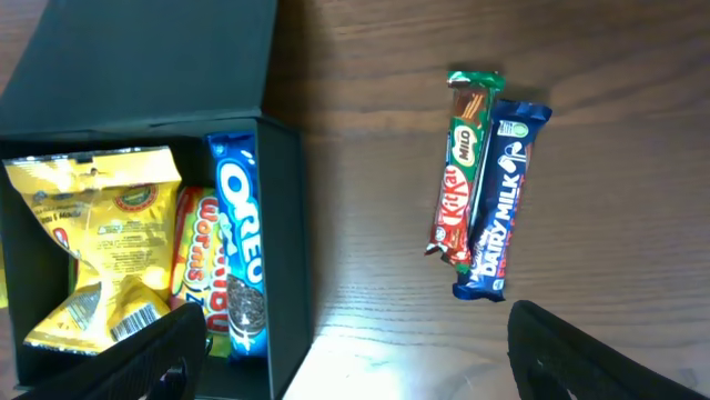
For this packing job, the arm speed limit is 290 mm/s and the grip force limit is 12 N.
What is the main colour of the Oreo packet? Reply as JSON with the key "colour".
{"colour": "blue"}
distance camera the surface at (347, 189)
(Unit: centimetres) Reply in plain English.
Approximately 28.9 cm.
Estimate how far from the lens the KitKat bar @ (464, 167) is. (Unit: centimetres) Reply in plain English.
About 24.6 cm.
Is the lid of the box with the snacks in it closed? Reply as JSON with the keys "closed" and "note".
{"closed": false, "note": "The lid is open, and the snacks inside can be seen."}
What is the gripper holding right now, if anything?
Nothing
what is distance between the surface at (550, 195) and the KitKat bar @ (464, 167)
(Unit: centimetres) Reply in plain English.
Roughly 7.5 cm.
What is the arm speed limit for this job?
290 mm/s
